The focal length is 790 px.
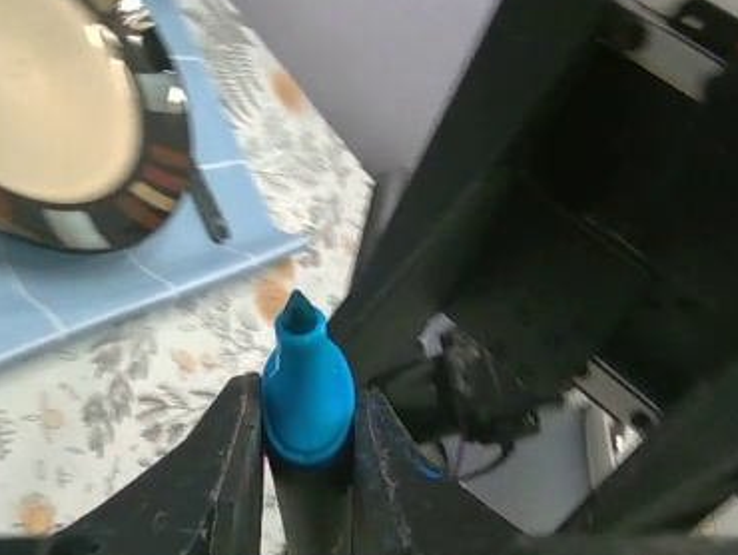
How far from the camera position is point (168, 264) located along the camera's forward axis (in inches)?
18.03

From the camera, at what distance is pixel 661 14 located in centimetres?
16.7

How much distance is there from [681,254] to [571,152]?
3.3cm

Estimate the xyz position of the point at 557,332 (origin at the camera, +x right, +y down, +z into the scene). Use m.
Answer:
(0.047, 0.014, 0.201)

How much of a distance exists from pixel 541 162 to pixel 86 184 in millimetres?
303

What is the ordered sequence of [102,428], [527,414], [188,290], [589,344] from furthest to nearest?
[527,414] → [188,290] → [102,428] → [589,344]

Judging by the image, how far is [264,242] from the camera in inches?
21.51

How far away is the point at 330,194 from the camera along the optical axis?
66.9 centimetres

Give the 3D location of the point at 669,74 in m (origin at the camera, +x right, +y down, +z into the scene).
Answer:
(0.060, -0.041, 0.163)

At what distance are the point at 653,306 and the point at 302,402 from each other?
0.099 m

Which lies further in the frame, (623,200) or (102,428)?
(102,428)

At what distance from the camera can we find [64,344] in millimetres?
383

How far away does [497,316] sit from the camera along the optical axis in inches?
8.25

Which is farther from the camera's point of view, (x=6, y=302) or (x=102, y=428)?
(x=102, y=428)

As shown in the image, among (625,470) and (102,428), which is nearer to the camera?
(625,470)

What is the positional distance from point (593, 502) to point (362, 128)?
2.142 ft

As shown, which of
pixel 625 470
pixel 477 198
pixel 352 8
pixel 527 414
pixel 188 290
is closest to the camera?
pixel 625 470

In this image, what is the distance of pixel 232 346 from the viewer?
48.9 cm

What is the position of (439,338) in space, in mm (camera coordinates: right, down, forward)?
(50, 44, 569)

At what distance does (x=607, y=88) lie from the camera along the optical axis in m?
0.171

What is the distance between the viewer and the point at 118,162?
44.4 centimetres

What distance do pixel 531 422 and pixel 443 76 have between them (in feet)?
1.144

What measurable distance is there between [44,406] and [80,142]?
0.152 meters
